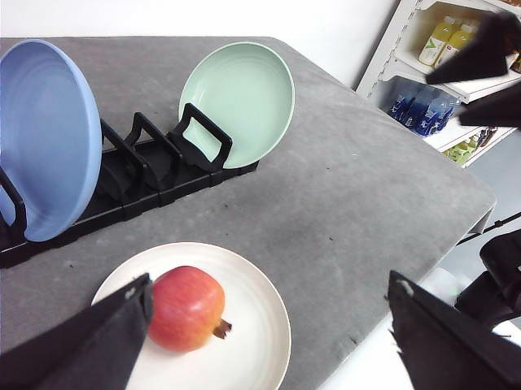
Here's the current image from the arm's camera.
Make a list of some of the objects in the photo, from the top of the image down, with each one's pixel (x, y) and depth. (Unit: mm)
yellow juice bottle: [443, 32], 1506 mm
green plate: [246, 88], 598 mm
blue plate: [50, 142], 402 mm
black dish rack: [148, 169], 508 mm
red pomegranate: [189, 303], 343 mm
white plate: [255, 354], 389 mm

